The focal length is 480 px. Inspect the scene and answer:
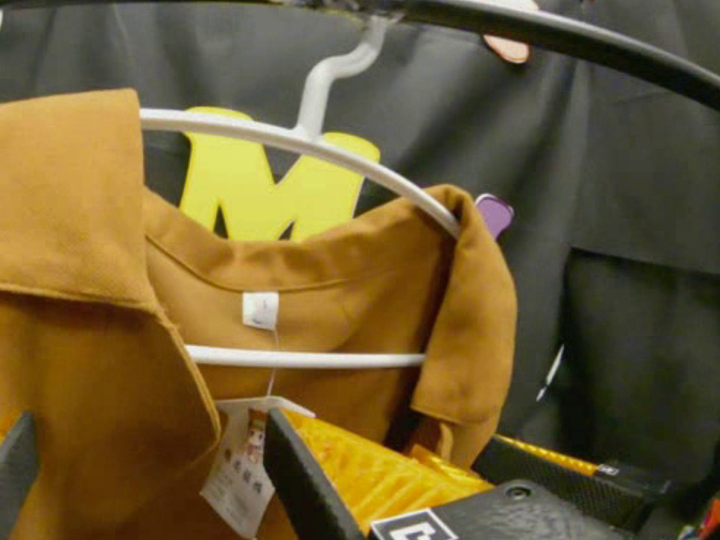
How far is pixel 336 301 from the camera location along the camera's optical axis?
19.7cm

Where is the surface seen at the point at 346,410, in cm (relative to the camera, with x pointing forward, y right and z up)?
(20.5, -0.1, -7.1)

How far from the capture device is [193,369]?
12.6 cm

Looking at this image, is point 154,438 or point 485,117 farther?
point 485,117

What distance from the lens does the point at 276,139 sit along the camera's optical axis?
0.147 metres

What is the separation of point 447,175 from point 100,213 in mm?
707

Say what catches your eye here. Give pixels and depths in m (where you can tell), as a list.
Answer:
- paper tag [238,456]: 0.167 m
- white hanger [308,140]
- black rail [586,40]

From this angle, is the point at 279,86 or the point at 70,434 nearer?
the point at 70,434

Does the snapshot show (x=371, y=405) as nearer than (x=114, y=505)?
No

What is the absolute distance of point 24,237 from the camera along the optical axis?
8.7 centimetres

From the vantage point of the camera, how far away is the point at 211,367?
0.161m

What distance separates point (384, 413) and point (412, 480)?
10.8cm

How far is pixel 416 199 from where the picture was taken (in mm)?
189

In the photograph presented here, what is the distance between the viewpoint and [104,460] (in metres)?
0.131

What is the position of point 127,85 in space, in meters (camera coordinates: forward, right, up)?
(0.549, -0.312, 0.299)

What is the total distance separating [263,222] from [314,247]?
47.8 cm

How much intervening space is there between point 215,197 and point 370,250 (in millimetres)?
479

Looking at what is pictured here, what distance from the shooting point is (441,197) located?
199mm
